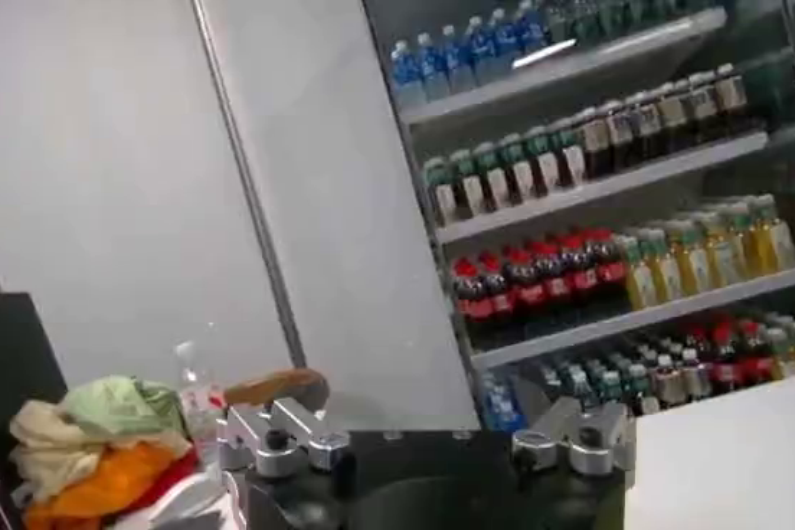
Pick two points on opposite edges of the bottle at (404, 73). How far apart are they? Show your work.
Real size ≈ 17.8 cm
Edge pixels: (397, 43), (413, 107)
Apparent size = √((413 - 397)² + (107 - 43)²) = 66 px
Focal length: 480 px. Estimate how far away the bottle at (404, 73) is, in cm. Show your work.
Depth = focal length × real size / apparent size = 480 × 17.8 / 66 = 129.5 cm
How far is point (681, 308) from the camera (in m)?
1.22
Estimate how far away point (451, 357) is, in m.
1.87
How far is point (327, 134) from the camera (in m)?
1.88
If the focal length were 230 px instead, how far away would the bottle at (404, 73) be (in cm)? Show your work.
Depth = focal length × real size / apparent size = 230 × 17.8 / 66 = 62.0 cm
